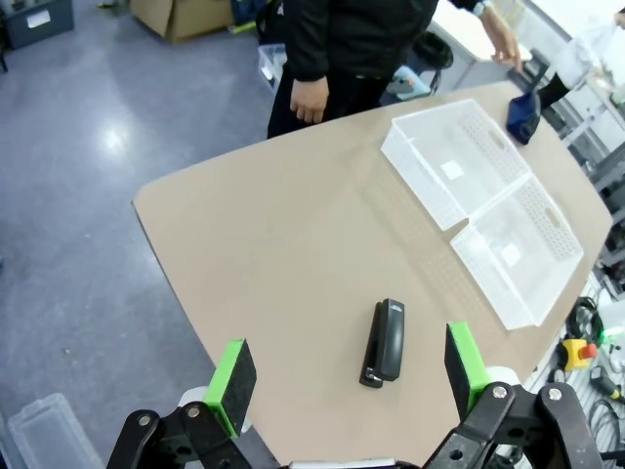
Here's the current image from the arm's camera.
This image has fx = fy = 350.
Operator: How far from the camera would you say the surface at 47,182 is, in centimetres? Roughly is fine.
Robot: 128 centimetres, roughly.
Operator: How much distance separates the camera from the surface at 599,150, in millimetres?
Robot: About 2808 millimetres.
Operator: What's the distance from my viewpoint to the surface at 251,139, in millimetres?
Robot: Its depth is about 1696 millimetres.
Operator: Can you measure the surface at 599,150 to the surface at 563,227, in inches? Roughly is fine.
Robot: About 136 inches.
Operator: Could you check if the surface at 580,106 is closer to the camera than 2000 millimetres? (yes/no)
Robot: No
